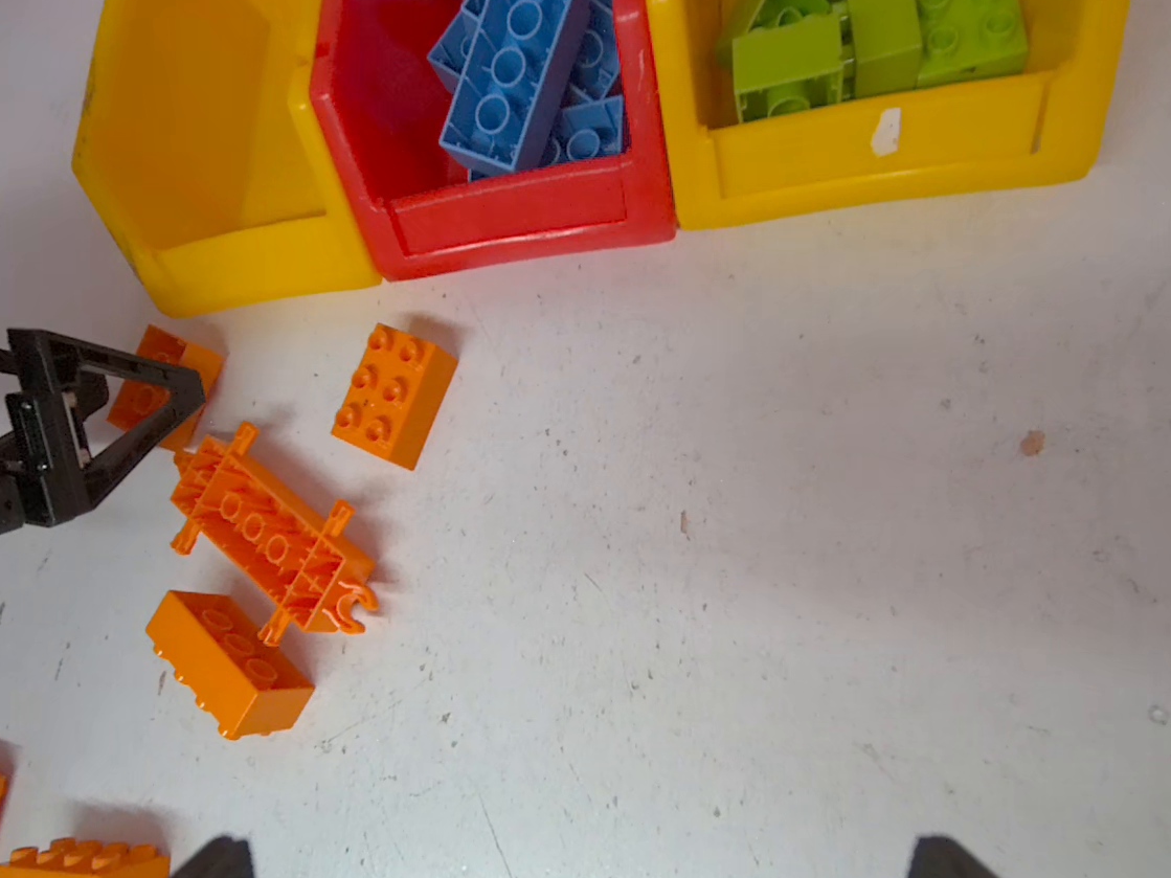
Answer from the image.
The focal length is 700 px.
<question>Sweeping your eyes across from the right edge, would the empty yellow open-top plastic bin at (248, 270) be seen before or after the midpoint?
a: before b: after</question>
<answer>b</answer>
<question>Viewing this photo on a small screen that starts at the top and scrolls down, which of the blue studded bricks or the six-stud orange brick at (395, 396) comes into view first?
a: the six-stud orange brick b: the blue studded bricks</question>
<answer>b</answer>
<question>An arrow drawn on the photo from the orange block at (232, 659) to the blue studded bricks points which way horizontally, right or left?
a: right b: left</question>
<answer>a</answer>
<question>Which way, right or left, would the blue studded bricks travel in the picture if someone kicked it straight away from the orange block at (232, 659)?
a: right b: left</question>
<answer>a</answer>
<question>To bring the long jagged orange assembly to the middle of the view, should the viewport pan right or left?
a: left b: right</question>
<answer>a</answer>
